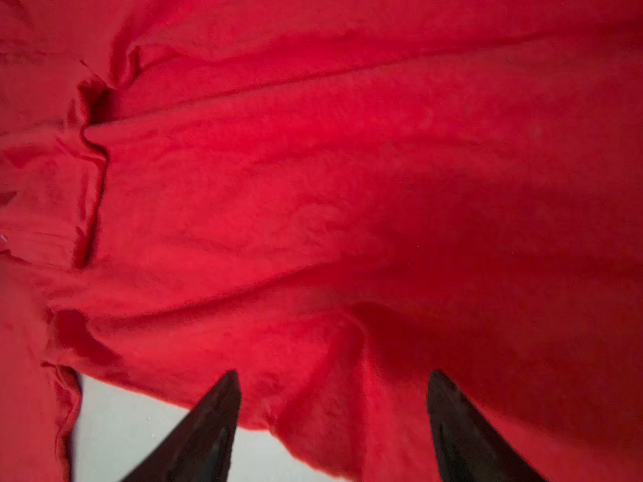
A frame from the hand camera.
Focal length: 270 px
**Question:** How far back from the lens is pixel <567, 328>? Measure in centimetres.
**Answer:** Relative to the camera, pixel <567, 328> sits at a depth of 10.4cm.

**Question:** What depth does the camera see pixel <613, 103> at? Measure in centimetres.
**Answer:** From the viewpoint of this photo, pixel <613, 103> is 10.0cm away.

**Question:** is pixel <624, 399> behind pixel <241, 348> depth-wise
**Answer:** No.

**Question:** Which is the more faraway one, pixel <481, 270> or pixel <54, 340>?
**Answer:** Of the two, pixel <481, 270> and pixel <54, 340>, the farther is pixel <54, 340>.

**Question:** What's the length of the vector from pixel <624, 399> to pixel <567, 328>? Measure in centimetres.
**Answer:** The distance separating pixel <624, 399> and pixel <567, 328> is roughly 3.0cm.

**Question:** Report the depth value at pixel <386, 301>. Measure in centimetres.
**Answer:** The camera is separated from pixel <386, 301> by 12.9cm.

